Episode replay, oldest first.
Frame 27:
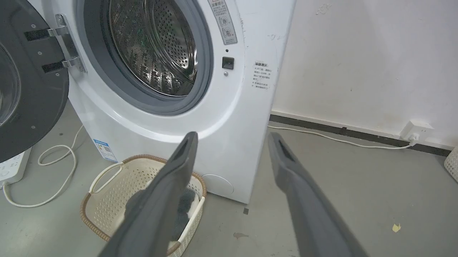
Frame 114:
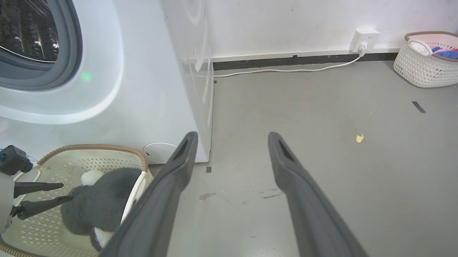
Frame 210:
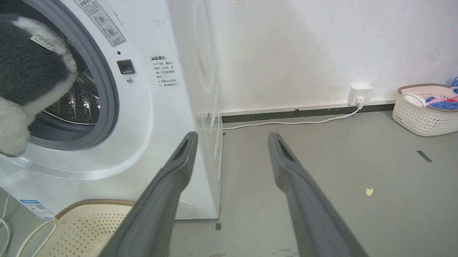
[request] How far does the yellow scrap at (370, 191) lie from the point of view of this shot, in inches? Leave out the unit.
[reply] 22.0
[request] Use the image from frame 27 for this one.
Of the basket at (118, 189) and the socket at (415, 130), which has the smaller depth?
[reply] basket
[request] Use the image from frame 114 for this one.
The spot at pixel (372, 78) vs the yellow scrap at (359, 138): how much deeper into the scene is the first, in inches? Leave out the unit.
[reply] 7.5
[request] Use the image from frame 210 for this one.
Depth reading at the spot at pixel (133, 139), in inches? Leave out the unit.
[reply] 14.2
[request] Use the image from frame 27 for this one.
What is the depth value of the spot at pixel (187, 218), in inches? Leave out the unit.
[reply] 18.0
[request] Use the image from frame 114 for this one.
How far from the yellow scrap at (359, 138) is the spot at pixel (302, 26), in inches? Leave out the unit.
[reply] 19.8
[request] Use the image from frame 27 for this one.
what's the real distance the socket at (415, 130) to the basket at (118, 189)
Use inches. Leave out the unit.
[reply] 48.4
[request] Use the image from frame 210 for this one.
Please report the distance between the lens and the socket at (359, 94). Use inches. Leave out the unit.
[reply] 32.6
